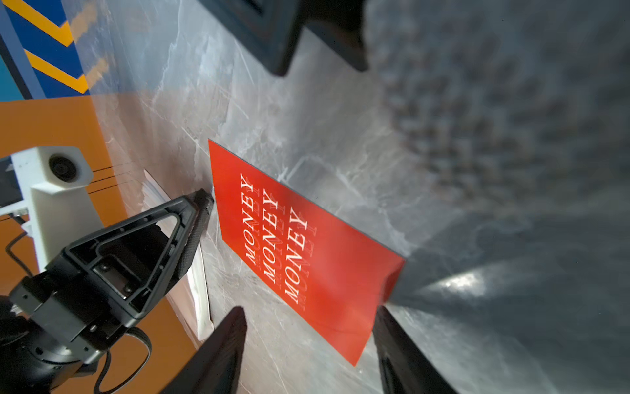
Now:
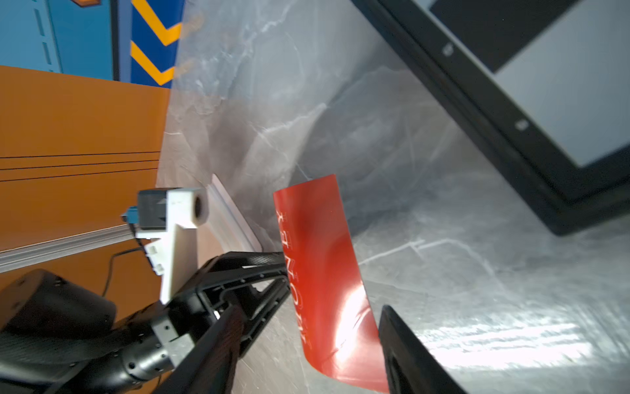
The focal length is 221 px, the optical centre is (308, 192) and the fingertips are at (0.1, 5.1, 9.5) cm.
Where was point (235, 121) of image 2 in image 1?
[134, 104]
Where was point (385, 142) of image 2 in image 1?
[224, 63]
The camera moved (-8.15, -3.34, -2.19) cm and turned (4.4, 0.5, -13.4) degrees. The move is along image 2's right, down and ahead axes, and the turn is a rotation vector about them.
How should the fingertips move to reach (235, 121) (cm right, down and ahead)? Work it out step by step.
Match in image 1: (134, 104)
Lens distortion: small
Without the rotation = (134, 104) rotated by (-4.4, -0.5, 13.4) degrees = (159, 86)
Shift in x = 159 - 235 = -76 px
Pixels from centre = 159 - 308 = -149 px
Depth = (focal length * move right - pixels from centre * move ahead) / shift = (221 * (-8.15) - (-149) * (-2.19)) / (-76) = (-1801.15 - 326.31) / (-76) = -2127.46 / (-76) = 28.0 cm
Right of the camera ~ -9.3 cm
Down from the camera ~ -8.4 cm
From the fingertips = (right, down, depth) - fingertips = (-9.3, -8.4, 28.0) - (0.1, 5.1, 9.5) = (-9.4, -13.5, 18.5) cm
Between the fingers? no
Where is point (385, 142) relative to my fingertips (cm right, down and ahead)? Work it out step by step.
Match in image 1: (224, 63)
Lens distortion: small
Without the rotation = (224, 63) rotated by (-4.4, -0.5, 13.4) degrees = (254, 69)
Shift in x = 254 - 385 = -131 px
Pixels from centre = 254 - 308 = -54 px
Depth = (focal length * move right - pixels from centre * move ahead) / shift = (221 * (-8.15) - (-54) * (-2.19)) / (-131) = (-1801.15 - 118.26) / (-131) = -1919.41 / (-131) = 14.7 cm
Right of the camera ~ 5.1 cm
Down from the camera ~ -3.1 cm
From the fingertips = (right, down, depth) - fingertips = (5.1, -3.1, 14.7) - (0.1, 5.1, 9.5) = (5.0, -8.2, 5.2) cm
Between the fingers? no
